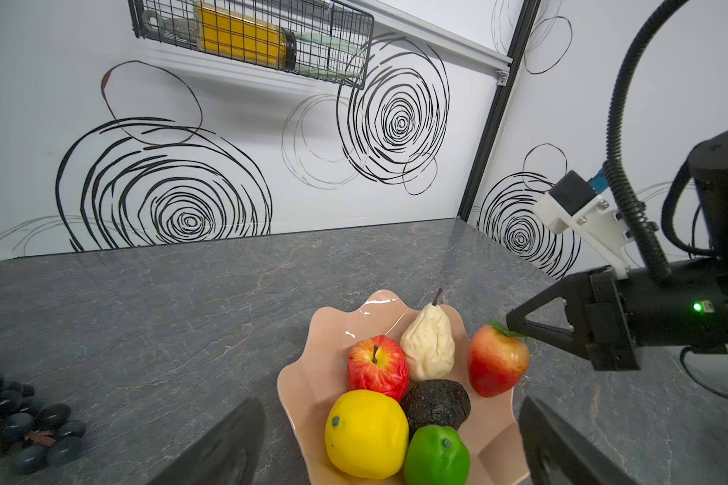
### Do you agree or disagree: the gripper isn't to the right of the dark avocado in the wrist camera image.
agree

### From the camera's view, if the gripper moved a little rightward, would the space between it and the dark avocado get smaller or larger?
smaller

